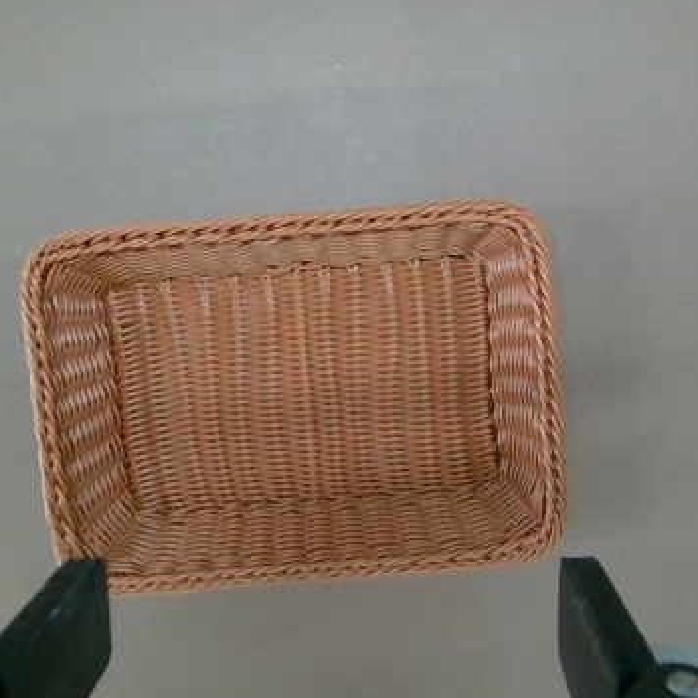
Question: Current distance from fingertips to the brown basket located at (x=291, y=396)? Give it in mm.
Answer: 398

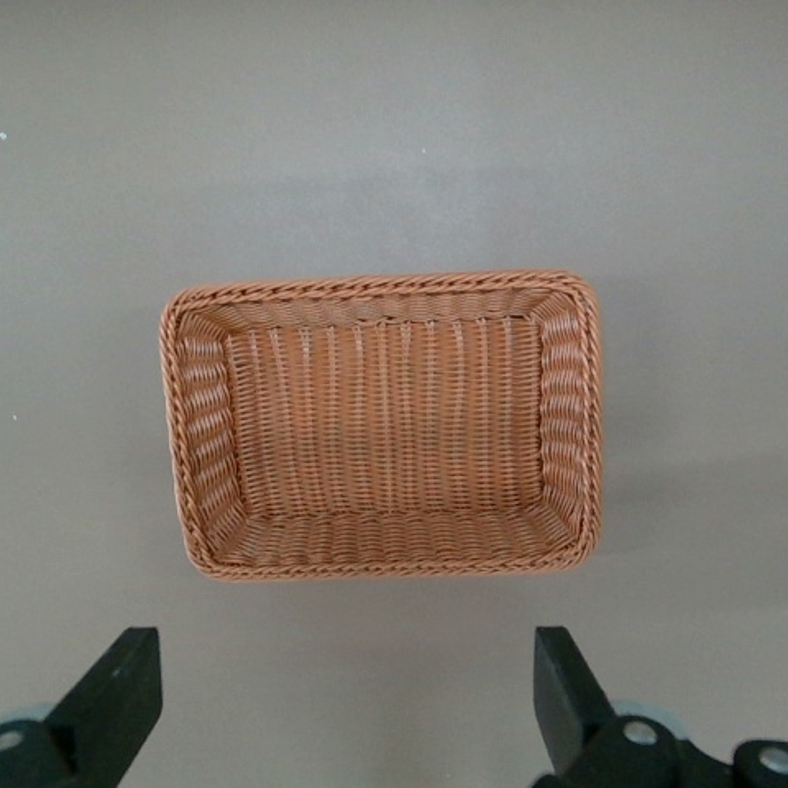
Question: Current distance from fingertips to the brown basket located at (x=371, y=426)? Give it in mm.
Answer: 401

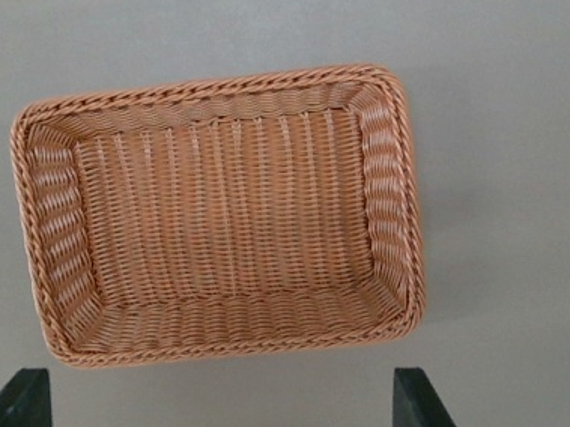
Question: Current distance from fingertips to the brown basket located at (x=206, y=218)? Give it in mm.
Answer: 401

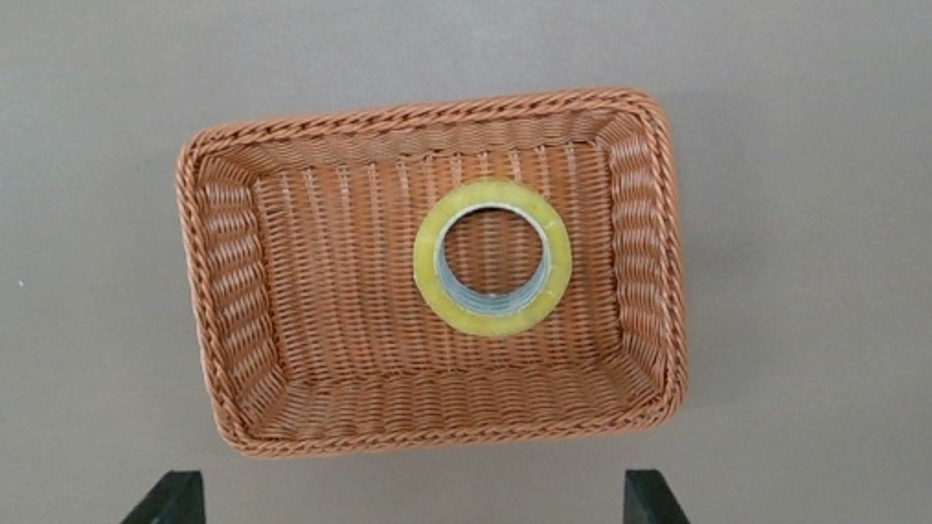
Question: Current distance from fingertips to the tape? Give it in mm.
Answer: 351

